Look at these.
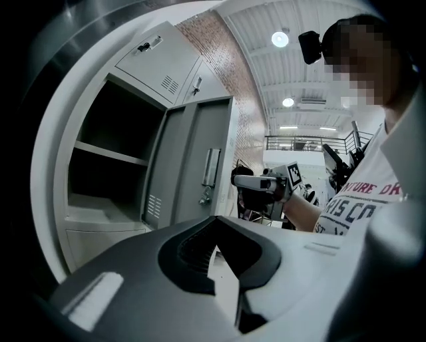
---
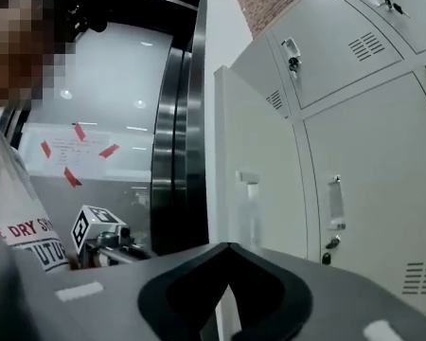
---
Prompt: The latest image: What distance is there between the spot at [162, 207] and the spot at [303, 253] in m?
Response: 0.577 m

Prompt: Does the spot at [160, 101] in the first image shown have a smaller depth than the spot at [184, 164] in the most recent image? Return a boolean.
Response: true

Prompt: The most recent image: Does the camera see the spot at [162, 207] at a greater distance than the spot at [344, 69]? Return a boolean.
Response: true

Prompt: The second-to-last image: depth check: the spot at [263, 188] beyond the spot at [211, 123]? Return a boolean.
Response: false

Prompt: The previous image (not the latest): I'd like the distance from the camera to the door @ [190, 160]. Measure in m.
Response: 0.253 m

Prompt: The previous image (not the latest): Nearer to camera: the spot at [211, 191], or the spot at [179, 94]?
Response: the spot at [211, 191]

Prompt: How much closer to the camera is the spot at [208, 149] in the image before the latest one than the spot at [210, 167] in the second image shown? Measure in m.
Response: 0.311 m

